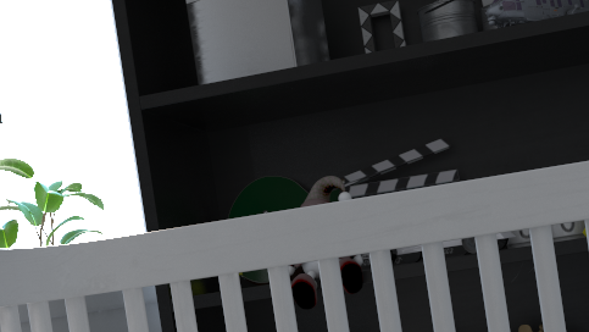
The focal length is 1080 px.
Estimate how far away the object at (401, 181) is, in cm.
178.0
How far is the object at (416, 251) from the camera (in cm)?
162.2
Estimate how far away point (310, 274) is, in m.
1.484
